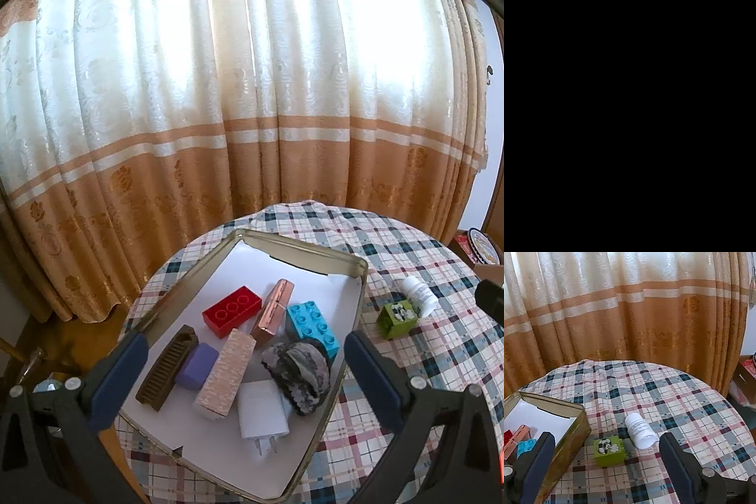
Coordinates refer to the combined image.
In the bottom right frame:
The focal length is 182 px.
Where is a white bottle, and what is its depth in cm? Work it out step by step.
Pixel: (640, 430)
Endpoints: (630, 438), (648, 423)
Apparent size = √((648 − 630)² + (438 − 423)²) = 23 px
Actual size ≈ 3.5 cm
Depth = focal length × actual size ÷ apparent size = 182 × 3.5 ÷ 23 = 27.7 cm
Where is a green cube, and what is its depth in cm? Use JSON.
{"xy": [609, 451], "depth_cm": 24.3}
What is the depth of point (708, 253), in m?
0.457
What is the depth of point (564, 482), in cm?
24.1
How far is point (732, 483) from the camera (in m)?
0.063
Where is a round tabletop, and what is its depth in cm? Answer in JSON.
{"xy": [663, 408], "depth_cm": 32.7}
